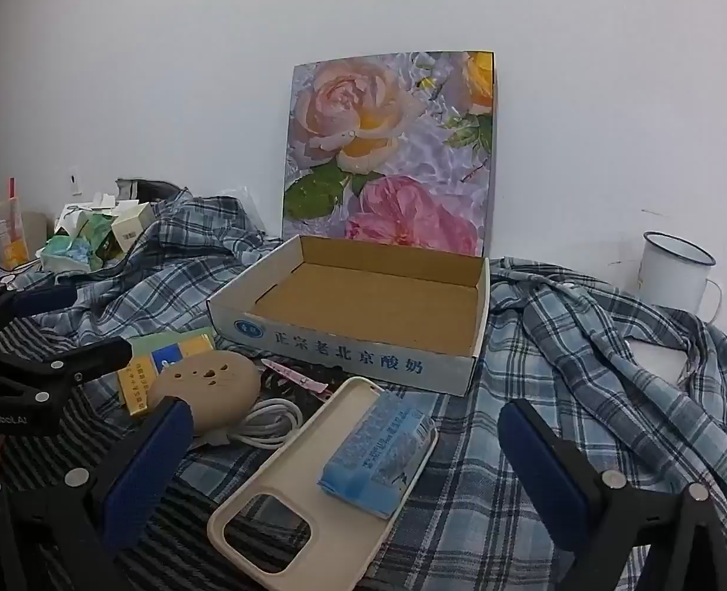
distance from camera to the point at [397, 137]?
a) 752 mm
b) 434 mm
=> b
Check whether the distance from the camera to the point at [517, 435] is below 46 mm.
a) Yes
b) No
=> b
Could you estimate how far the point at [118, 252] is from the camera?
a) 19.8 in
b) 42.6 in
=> a
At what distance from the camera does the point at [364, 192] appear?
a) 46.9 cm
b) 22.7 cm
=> a
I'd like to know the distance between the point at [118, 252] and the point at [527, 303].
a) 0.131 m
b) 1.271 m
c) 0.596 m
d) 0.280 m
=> c
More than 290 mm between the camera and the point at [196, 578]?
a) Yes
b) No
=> b
